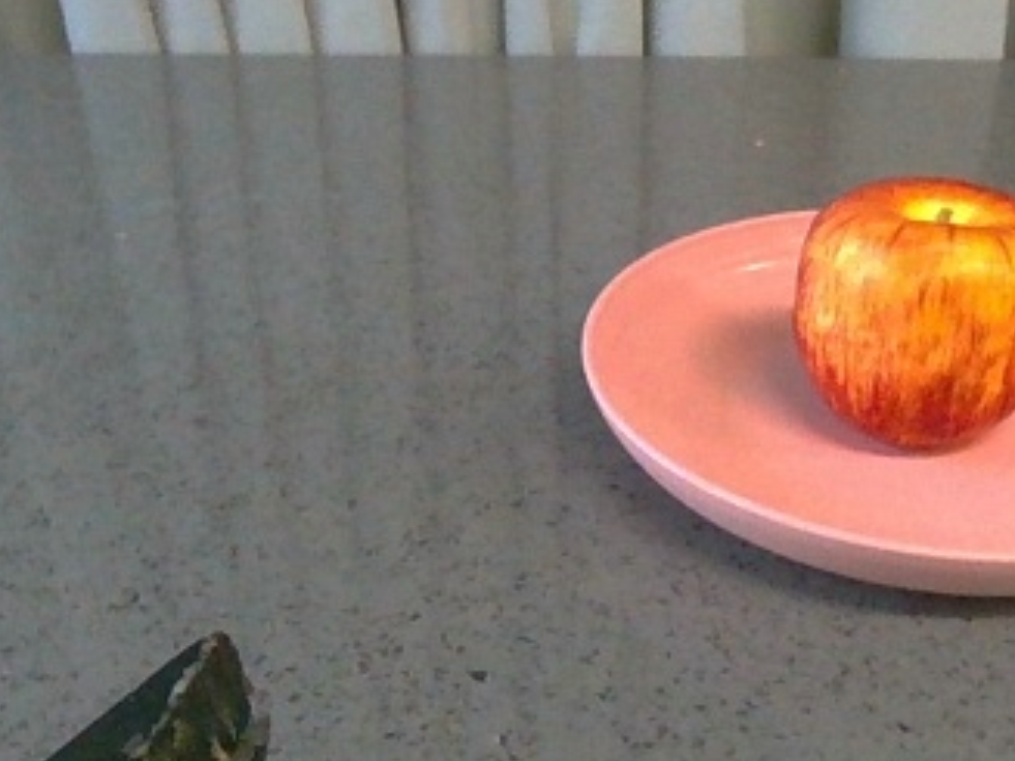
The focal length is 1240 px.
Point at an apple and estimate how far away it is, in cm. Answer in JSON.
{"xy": [929, 277], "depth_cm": 30.3}
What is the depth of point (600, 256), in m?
0.470
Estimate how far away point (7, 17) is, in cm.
72.3
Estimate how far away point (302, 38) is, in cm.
71.1
